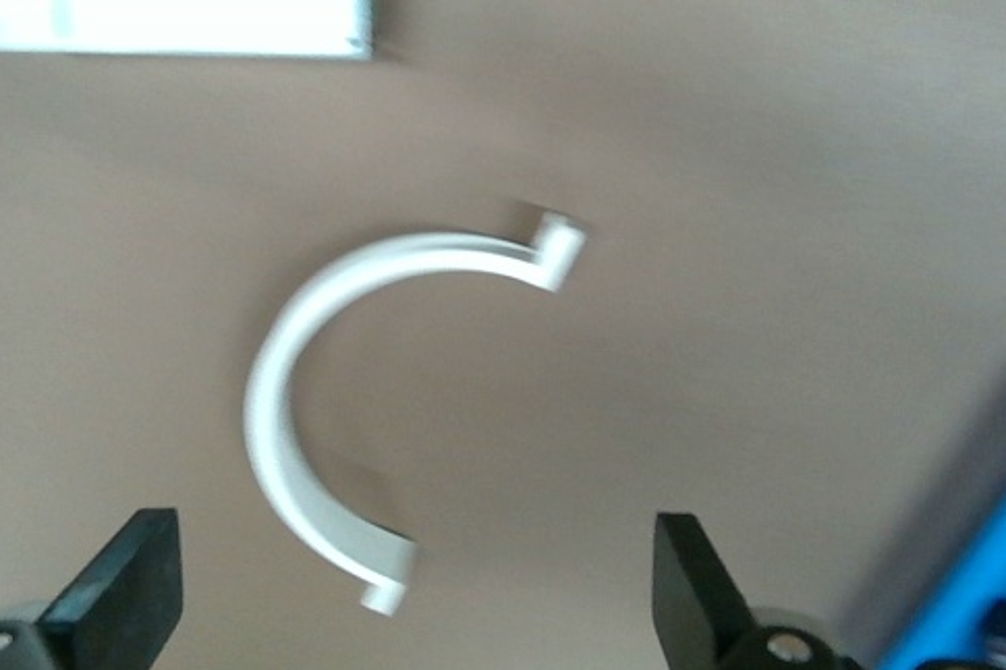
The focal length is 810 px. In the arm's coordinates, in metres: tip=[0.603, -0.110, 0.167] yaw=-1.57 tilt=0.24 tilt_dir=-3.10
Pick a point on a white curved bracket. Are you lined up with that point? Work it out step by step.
White curved bracket: pixel (357, 544)
Going straight down, the gripper lands at: (437, 268)
Error right in the picture ≈ -0.039 m
Error up in the picture ≈ -0.126 m
Picture right, in the arm's axes = (cos(yaw), sin(yaw)) = (cos(-1.57), sin(-1.57)) = (0.001, -1.000)
Picture up, in the arm's axes = (-sin(yaw), cos(yaw)) = (1.000, 0.001)
Move = error right · picture right + error up · picture up = -0.039 · (0.001, -1.000) + (-0.126) · (1.000, 0.001) = (-0.126, 0.039) m
Goal = tip + move = (0.603, -0.110) + (-0.126, 0.039) = (0.477, -0.071) m
Distance to move = √((-0.126)² + 0.039²) = 0.132 m
Lined up (within 0.02 m)? 0.132 ≥ 0.02, so no
